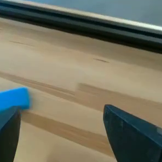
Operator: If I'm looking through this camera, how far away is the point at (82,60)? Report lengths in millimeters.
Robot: Somewhere near 246 mm.
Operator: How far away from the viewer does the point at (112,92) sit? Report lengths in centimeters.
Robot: It's about 22.9 cm away.
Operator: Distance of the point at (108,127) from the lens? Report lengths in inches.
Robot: 4.0 in.
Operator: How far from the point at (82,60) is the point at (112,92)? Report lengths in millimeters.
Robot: About 57 mm, straight-line.
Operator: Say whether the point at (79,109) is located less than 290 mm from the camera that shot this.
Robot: Yes.
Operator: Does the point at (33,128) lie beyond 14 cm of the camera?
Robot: Yes.
